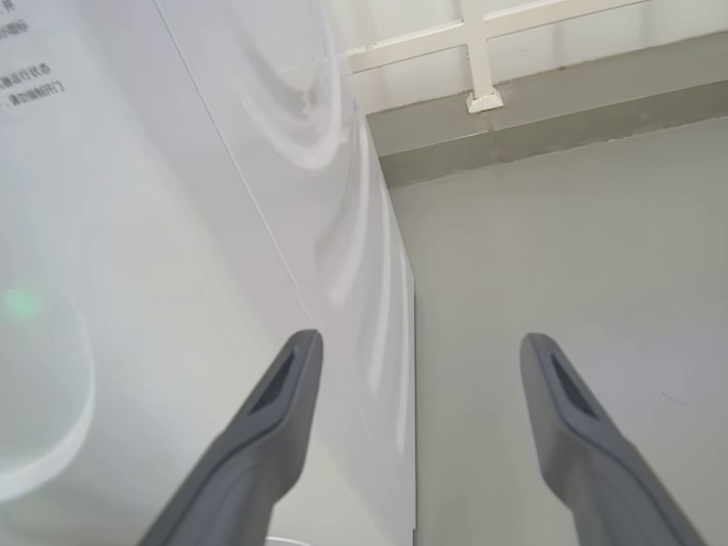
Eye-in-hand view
If you measured straight from pixel (604, 266) to pixel (458, 123) with a ruler, what would you get? [millimetres] No need to be exact. Write numbers in words.
four hundred thirty-nine millimetres

At what distance from the camera does pixel (141, 446) appear? [millimetres] No need to be exact. Write numbers in words.
three hundred two millimetres

What depth does the camera see pixel (248, 60) at? [millimetres] No need to be exact. Write numbers in words.
two hundred eighty millimetres

distance camera pixel (577, 152)
[millimetres] No need to be exact. Write numbers in words.
nine hundred twenty-one millimetres

How far back from the lens is pixel (458, 123)? [millimetres] No need to be exact. Write numbers in words.
nine hundred sixty-five millimetres

Which lies at the greater depth: pixel (497, 520) or pixel (604, 266)?
pixel (604, 266)

